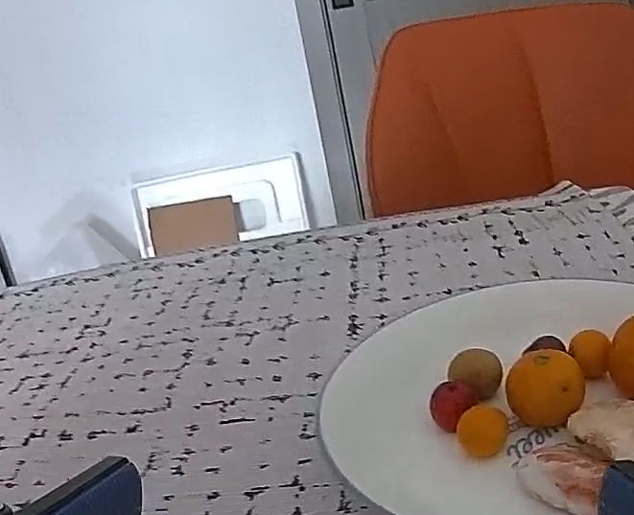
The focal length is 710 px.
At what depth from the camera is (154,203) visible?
1925mm

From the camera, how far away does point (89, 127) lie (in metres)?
1.90

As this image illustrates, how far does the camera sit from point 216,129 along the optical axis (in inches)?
73.92

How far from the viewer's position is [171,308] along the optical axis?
56.1 cm

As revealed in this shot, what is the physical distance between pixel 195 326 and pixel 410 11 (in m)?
1.42

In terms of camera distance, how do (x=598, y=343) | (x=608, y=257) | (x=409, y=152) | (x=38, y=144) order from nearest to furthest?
1. (x=598, y=343)
2. (x=608, y=257)
3. (x=409, y=152)
4. (x=38, y=144)

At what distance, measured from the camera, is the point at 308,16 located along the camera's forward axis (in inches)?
68.62

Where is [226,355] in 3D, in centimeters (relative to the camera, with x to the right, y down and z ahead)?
(-5.9, 6.3, 46.3)

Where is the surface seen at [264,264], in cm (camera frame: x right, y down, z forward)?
(-4.5, 0.5, 60.8)

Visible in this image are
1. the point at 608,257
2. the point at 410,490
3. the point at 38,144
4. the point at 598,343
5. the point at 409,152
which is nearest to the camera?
the point at 410,490

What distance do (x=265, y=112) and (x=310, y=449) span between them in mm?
1575

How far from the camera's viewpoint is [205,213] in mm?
1904

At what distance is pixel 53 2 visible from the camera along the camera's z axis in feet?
5.80

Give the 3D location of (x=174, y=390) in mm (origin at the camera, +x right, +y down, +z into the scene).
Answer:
(-89, 82, 434)

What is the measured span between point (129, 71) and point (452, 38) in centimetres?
119.1

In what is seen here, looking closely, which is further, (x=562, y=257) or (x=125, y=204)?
(x=125, y=204)

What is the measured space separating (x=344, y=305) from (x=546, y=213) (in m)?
0.21

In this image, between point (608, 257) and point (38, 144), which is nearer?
point (608, 257)

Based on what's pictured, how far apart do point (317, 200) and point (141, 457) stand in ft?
5.14

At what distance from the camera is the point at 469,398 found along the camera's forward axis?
1.101ft

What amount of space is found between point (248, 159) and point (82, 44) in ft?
1.84

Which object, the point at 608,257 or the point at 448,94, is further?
the point at 448,94

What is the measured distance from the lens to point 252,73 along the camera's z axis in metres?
1.82
